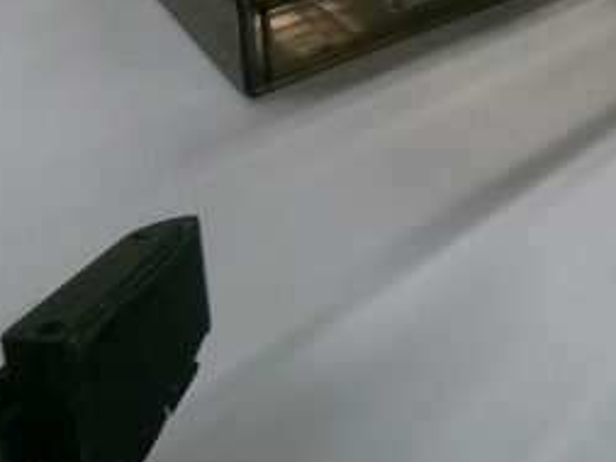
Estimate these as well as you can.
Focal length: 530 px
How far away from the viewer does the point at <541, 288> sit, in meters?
Approximately 0.144 meters
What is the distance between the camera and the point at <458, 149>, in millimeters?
Approximately 175 millimeters
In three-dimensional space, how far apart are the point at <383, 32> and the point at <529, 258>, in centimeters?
Approximately 10.8 centimeters
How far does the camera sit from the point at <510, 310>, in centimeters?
Approximately 14.0 centimeters
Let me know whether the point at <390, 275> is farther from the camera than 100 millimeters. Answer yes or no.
Yes
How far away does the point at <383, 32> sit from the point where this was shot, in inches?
Approximately 8.0 inches
